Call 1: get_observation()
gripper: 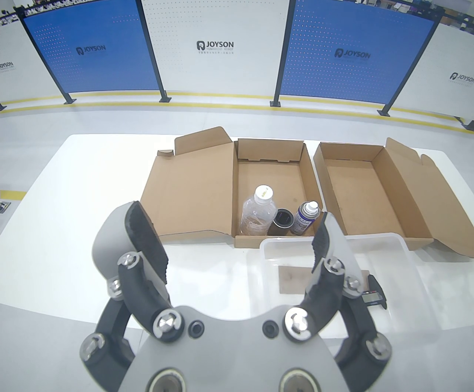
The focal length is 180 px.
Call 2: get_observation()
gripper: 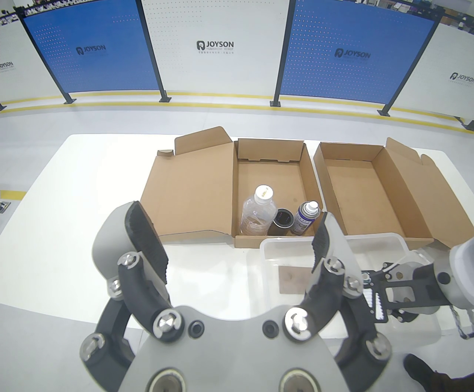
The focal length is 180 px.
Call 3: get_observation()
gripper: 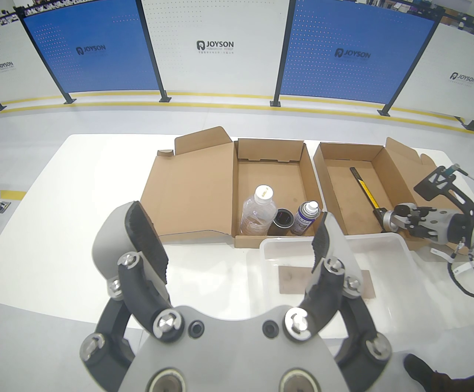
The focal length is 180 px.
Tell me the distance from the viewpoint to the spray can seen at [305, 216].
It's about 37.5 cm away.

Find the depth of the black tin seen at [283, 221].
40.7 cm.

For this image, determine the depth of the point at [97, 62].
It's about 201.6 cm away.

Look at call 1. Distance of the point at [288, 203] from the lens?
I'd estimate 50.0 cm.

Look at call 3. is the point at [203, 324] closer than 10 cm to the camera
Yes.

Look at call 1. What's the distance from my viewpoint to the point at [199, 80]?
Somewhere near 216.8 cm.

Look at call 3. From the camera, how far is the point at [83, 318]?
Maybe 34.8 cm.

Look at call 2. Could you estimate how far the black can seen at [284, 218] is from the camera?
Roughly 41.0 cm from the viewpoint.

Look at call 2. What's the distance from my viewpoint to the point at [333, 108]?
Roughly 222.6 cm.

